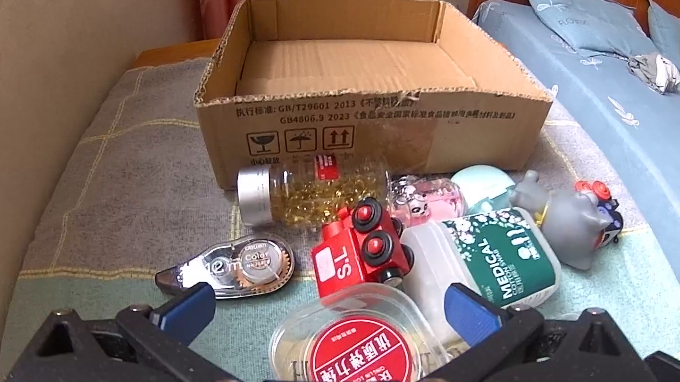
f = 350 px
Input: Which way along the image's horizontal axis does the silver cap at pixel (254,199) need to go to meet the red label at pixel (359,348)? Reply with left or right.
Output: Right.
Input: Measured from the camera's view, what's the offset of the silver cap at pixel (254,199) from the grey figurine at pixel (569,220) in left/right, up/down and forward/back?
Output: Left by 0.198 m / up by 0.014 m / forward by 0.017 m.
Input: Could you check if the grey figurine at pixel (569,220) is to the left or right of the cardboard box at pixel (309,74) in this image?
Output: Right.
